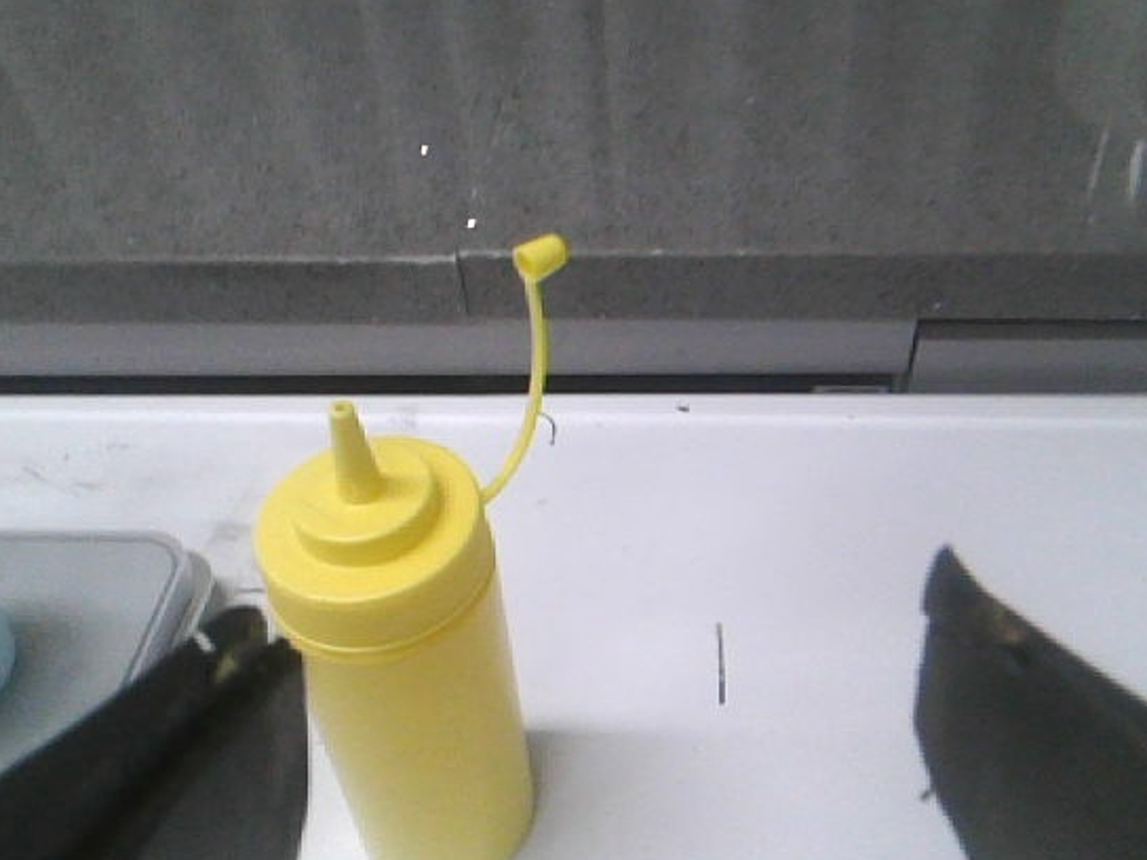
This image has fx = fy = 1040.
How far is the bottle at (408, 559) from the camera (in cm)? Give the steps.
Actual size ~ 6.1 cm
Endpoints: (259, 550), (494, 565)
Size in pixels = sqrt((494 - 259)**2 + (565 - 550)**2) = 235 px
Depth = focal length * actual size / size in pixels = 1040 * 6.1 / 235 = 27.0 cm
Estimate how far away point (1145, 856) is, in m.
0.071
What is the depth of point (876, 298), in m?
0.495
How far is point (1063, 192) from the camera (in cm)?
51.0
